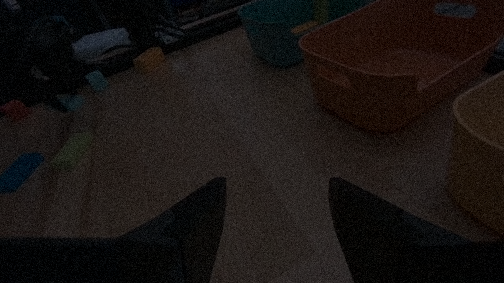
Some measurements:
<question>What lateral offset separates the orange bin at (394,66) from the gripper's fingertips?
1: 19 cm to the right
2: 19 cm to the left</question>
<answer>1</answer>
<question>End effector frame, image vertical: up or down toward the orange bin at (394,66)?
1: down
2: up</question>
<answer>2</answer>
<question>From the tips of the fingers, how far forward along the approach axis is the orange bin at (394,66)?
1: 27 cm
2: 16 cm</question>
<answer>1</answer>
